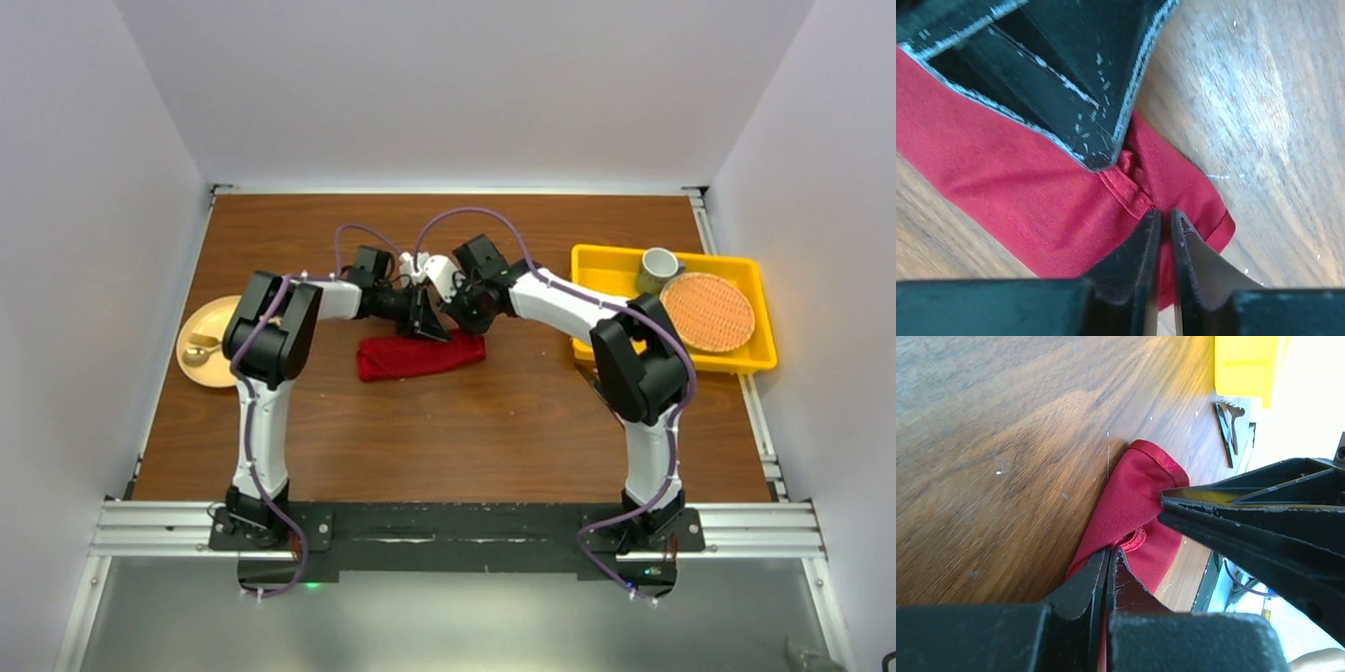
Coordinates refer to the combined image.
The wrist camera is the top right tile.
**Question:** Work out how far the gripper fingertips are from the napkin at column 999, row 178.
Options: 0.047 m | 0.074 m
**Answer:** 0.074 m

